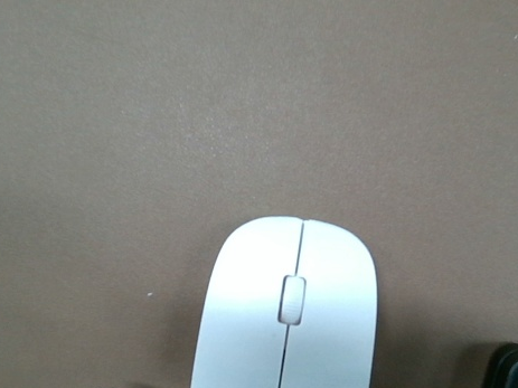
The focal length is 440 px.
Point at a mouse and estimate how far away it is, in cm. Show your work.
Pixel: (285, 350)
Edge pixels: (196, 353), (369, 374)
Span in the image = sqrt((369 - 196)**2 + (374 - 353)**2) = 174 px
Real span ~ 5.8 cm
Depth = focal length * real span / span in the image = 440 * 5.8 / 174 = 14.7 cm
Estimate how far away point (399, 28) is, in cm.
16.0
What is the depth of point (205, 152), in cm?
16.5
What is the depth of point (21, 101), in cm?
16.8
